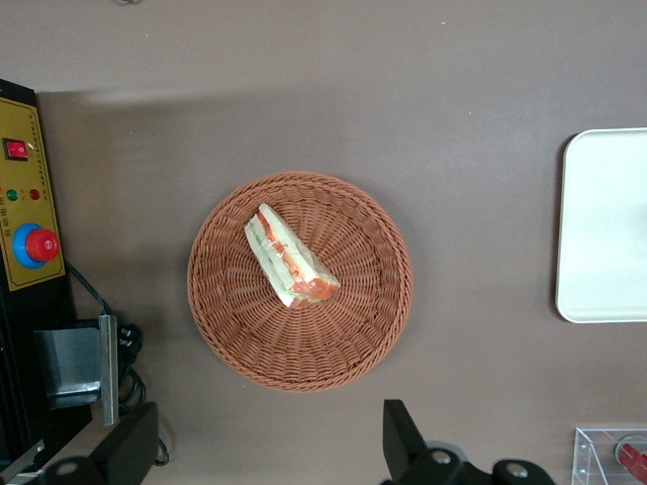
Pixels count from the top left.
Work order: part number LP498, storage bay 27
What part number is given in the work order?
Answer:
LP498
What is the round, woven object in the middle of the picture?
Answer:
A wicker basket
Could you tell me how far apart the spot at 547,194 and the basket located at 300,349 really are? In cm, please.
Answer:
41
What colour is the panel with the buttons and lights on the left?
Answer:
Yellow
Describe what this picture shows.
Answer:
A wrapped sandwich lies in a round wicker basket on a grey surface, with a black and yellow control box on the left, a pale tray on the right and black gripper parts at the bottom.
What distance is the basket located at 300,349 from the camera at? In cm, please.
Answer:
56
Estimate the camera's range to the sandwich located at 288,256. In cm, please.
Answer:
45
